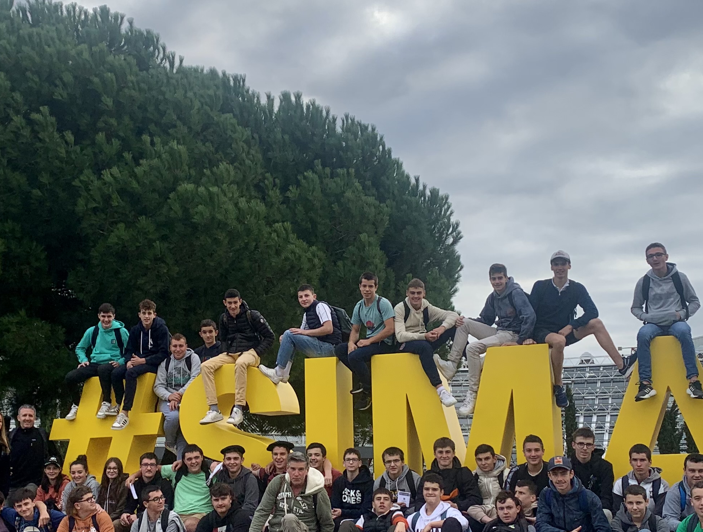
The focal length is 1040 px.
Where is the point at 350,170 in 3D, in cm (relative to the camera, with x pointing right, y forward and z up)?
(-2, 2222, 206)

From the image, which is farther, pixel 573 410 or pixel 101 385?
pixel 573 410

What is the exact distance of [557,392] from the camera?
40.1 feet

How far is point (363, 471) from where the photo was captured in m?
11.4

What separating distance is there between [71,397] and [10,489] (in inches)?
254

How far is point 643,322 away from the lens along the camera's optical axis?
457 inches

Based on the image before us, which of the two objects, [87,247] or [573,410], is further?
[573,410]

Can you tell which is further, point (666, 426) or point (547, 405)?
point (666, 426)

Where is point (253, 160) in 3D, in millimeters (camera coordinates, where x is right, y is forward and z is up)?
(-1939, 20460, 2091)

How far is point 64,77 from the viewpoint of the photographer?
18117mm

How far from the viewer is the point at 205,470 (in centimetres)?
1234

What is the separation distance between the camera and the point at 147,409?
1465cm

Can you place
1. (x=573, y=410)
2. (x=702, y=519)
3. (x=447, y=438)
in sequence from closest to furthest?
(x=702, y=519) → (x=447, y=438) → (x=573, y=410)

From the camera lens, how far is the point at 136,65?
62.9ft

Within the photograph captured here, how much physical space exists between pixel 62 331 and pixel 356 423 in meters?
8.02

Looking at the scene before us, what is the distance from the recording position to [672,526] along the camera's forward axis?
929cm

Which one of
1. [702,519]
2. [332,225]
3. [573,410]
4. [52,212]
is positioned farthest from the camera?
[573,410]

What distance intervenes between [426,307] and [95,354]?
16.8 ft

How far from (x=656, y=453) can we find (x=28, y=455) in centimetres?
775

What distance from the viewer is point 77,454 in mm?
15140

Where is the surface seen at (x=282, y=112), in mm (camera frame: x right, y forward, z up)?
(-1501, 22596, 3365)

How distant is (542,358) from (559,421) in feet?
3.21

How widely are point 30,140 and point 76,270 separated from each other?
2335 millimetres
